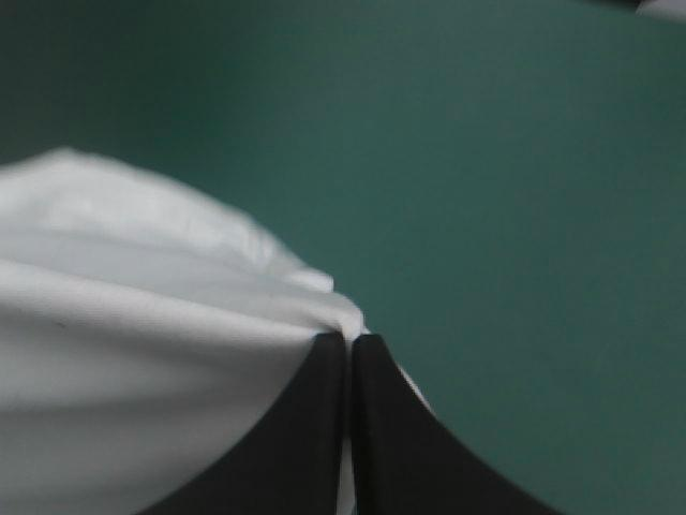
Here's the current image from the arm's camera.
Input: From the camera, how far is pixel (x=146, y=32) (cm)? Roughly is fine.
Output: 47
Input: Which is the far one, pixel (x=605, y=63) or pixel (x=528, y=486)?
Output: pixel (x=605, y=63)
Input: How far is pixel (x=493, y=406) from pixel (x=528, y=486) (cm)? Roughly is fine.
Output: 6
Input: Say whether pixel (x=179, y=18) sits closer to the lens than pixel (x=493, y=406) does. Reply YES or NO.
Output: NO
